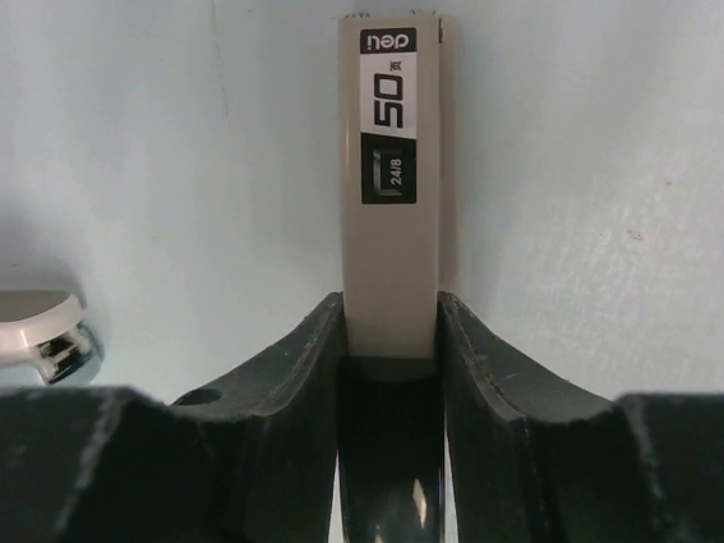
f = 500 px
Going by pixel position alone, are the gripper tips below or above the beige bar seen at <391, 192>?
Below.

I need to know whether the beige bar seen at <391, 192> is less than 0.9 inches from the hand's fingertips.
No.

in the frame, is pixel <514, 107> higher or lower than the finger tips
Higher.

